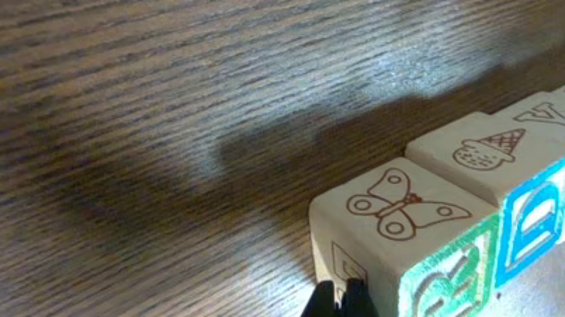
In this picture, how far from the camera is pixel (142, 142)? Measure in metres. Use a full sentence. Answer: In camera coordinates, pixel (142, 142) has a depth of 0.081 m.
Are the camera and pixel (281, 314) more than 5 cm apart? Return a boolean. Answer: True
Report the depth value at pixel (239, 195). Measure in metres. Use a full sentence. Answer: Pixel (239, 195) sits 0.095 m from the camera.
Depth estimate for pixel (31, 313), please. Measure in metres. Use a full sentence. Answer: In camera coordinates, pixel (31, 313) has a depth of 0.083 m.
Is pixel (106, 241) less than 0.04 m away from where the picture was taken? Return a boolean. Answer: False
